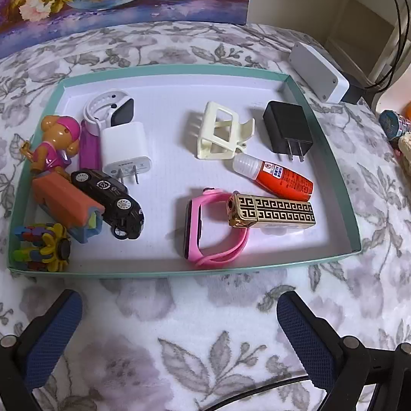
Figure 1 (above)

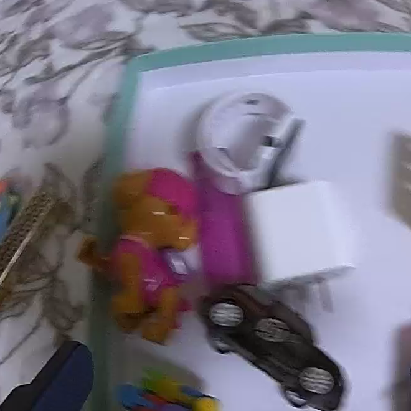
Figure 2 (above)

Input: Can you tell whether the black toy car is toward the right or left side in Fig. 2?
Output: Right
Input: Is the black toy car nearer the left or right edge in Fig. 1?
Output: Left
